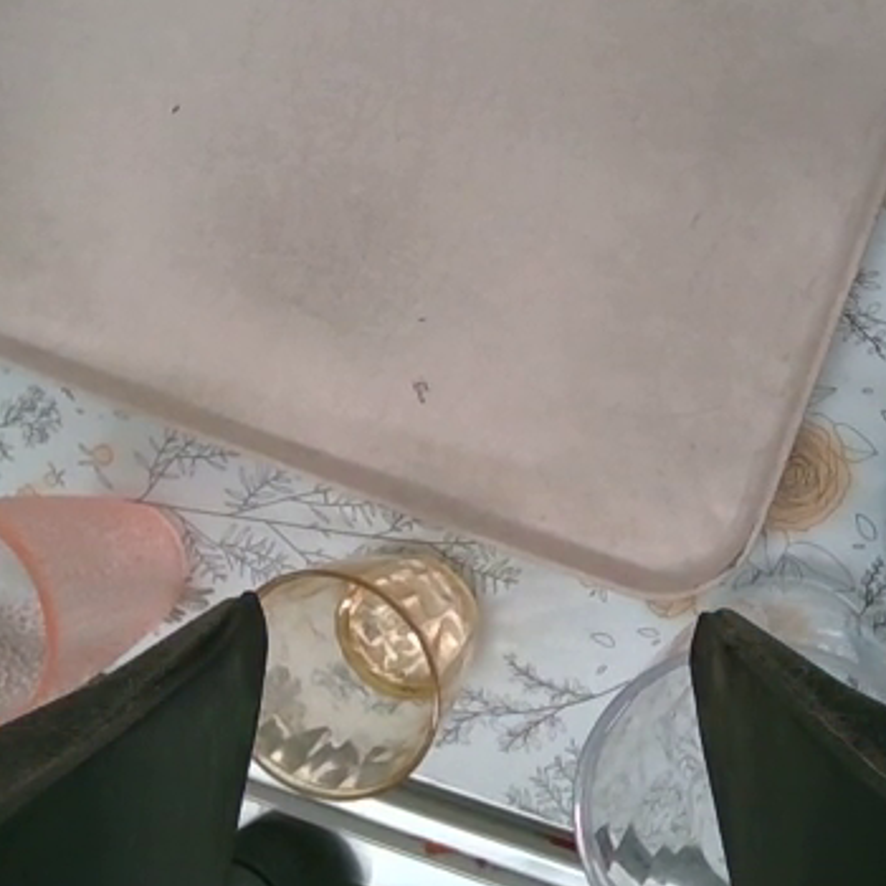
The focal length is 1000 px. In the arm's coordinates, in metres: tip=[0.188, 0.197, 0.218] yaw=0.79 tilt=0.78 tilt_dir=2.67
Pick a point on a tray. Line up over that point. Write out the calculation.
Tray: at (464, 206)
Where the gripper would land: (656, 483)
Offset right in the image: about -0.068 m
Offset up in the image: about 0.094 m
Image right, in the arm's axes = (cos(yaw), sin(yaw)) = (cos(0.79), sin(0.79)) = (0.704, 0.710)
Image up, in the arm's axes = (-sin(yaw), cos(yaw)) = (-0.710, 0.704)
Move = offset right * image right + offset up * image up = -0.068 * (0.704, 0.710) + 0.094 * (-0.710, 0.704) = (-0.115, 0.018) m
Goal = tip + move = (0.188, 0.197) + (-0.115, 0.018) = (0.073, 0.215) m
Distance to move = sqrt((-0.115)^2 + 0.018^2) = 0.116 m
Lined up before the move (within 0.02 m)? 0.116 >= 0.02, so no
